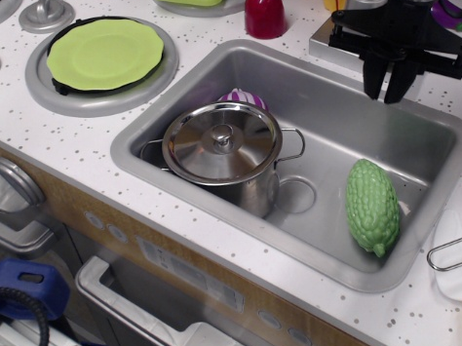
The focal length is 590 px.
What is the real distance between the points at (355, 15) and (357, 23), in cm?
0.9
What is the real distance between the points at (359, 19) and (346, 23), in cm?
1.0
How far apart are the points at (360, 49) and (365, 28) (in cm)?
2.5
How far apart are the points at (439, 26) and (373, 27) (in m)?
0.05
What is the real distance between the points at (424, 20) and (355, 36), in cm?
6.1
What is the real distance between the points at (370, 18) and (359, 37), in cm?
1.9
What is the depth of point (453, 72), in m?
0.44
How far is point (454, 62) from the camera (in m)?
0.43
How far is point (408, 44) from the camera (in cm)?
41.8
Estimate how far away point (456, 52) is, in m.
0.42
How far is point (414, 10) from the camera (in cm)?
39.6
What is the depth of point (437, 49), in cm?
41.8
